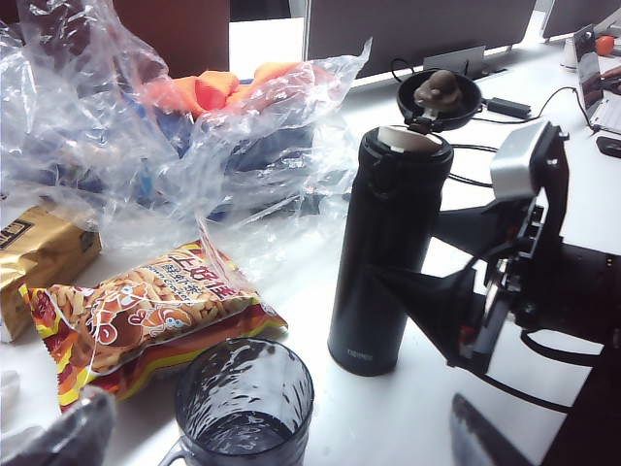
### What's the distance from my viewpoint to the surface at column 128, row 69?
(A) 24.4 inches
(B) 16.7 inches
B

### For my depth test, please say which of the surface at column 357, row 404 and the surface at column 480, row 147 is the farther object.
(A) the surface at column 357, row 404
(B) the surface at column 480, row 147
B

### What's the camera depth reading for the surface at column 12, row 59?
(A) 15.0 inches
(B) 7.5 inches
A

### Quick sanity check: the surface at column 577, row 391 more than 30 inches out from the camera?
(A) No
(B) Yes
A

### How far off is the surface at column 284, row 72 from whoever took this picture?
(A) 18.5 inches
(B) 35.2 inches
A

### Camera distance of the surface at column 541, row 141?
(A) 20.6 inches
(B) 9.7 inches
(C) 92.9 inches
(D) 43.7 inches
B

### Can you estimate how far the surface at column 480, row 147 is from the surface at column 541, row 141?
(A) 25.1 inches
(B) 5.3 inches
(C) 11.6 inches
A

